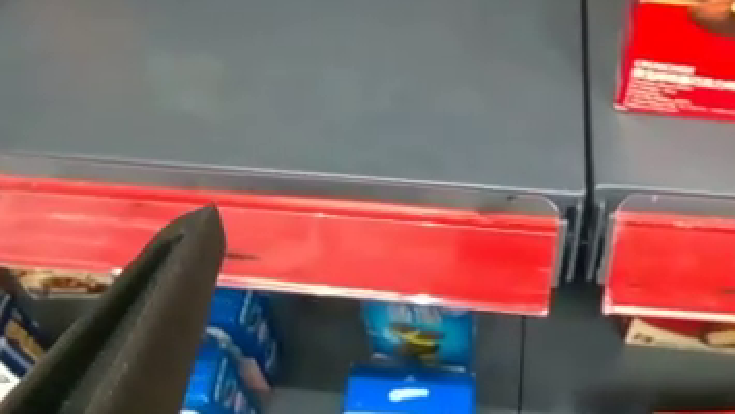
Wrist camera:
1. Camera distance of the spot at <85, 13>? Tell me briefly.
The distance between the lens and the spot at <85, 13> is 13.4 in.
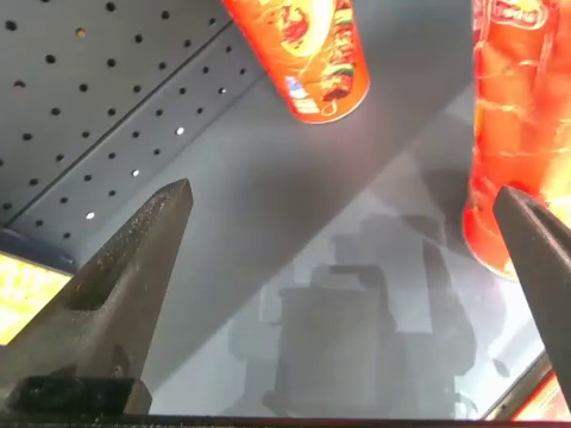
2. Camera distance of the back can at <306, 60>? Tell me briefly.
The distance between the lens and the back can at <306, 60> is 9.6 in.
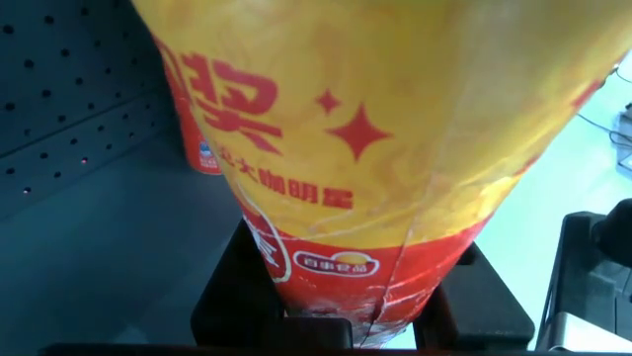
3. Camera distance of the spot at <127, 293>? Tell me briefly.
The distance between the lens and the spot at <127, 293> is 9.0 in.
